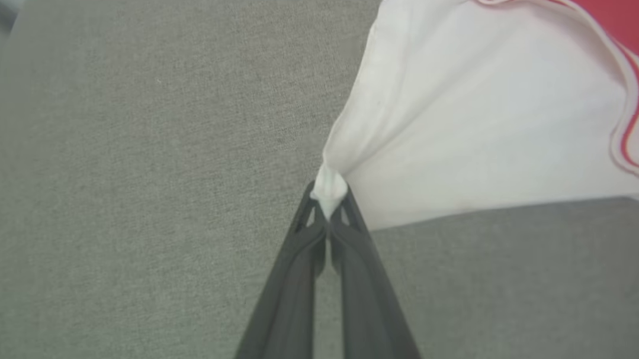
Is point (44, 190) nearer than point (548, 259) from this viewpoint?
No

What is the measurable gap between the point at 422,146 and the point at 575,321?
4.86 inches

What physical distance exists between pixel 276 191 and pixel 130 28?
197 mm

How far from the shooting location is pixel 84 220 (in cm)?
19.9

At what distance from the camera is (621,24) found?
6.25 inches

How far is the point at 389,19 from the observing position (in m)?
0.182

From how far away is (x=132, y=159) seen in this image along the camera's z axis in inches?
7.93

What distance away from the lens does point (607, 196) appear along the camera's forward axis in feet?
0.487

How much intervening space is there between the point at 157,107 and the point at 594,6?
12.05 inches

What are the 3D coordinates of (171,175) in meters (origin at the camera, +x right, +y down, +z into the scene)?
(-0.095, -0.003, 0.192)

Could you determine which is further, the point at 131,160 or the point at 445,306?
the point at 131,160

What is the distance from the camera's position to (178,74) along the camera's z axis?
8.36 inches

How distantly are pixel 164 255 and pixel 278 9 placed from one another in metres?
0.186

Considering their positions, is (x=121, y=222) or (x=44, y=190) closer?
(x=121, y=222)

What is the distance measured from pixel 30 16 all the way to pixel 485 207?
1.500 feet

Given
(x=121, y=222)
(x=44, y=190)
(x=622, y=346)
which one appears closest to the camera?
(x=622, y=346)

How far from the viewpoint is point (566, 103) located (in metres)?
0.156

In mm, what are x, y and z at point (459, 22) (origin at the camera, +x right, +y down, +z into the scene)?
(92, -103, 178)

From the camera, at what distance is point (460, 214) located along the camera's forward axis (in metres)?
0.158

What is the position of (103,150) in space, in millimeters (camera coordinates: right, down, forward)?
(-151, -21, 209)

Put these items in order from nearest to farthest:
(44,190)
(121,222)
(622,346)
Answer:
(622,346) < (121,222) < (44,190)

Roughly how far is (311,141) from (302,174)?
2.1cm

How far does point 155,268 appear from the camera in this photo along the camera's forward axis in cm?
18.1
